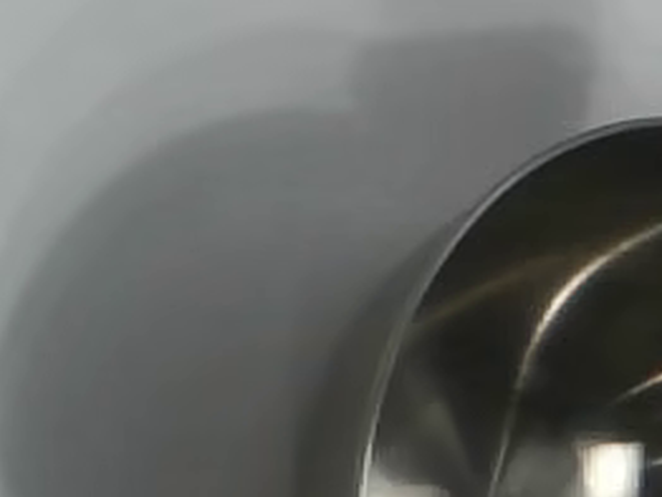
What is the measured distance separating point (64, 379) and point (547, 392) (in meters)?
0.155

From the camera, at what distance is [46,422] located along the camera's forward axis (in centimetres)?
36.7

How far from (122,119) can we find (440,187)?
4.61 inches

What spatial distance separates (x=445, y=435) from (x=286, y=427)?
1.98 inches

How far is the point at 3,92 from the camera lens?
1.216 ft

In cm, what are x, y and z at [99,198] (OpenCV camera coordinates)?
(-6.9, -1.6, 38.3)

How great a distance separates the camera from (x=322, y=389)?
0.413 m

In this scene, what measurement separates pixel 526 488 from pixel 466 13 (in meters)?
0.165

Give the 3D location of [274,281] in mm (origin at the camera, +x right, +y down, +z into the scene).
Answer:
(-18, 10, 411)

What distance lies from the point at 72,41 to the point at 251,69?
6.1 cm

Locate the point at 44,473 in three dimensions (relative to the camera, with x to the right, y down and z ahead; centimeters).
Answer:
(-8.3, 6.5, 36.5)

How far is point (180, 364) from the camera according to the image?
0.392 metres

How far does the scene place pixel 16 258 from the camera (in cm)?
36.7

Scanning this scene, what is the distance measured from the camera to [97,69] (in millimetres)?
387

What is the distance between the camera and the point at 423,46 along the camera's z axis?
452mm

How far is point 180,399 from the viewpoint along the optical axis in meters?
0.390

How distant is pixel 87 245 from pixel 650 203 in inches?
6.35

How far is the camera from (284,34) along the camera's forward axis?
0.424 metres
